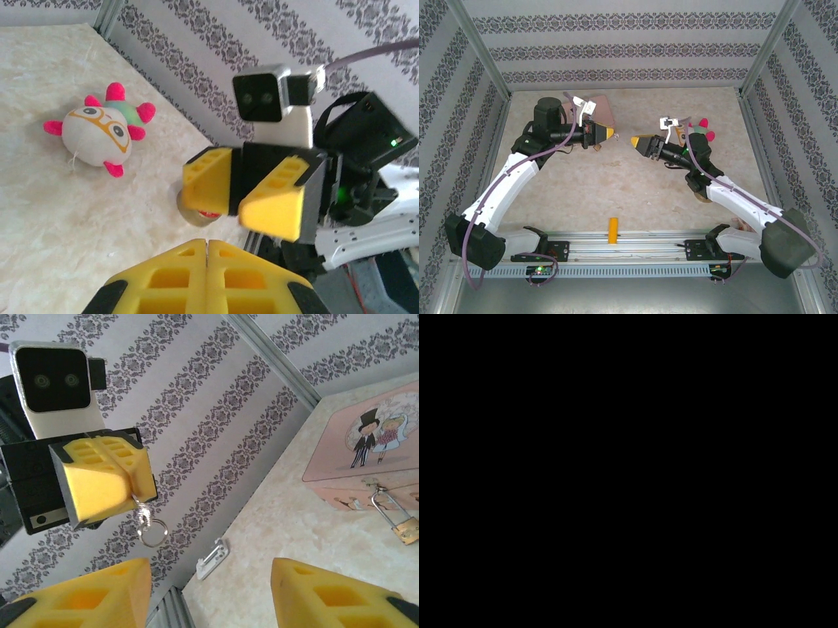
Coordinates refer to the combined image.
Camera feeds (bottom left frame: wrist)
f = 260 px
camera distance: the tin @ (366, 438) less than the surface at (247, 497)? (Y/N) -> Y
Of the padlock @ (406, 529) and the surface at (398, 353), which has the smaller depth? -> It looks like the padlock @ (406, 529) is nearer.
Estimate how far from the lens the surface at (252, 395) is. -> Somewhere near 78.7 cm.
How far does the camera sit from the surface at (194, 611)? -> 59.6 cm from the camera.
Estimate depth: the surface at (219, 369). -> It's about 74.8 cm away.
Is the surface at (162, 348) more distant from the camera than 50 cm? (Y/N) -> Y
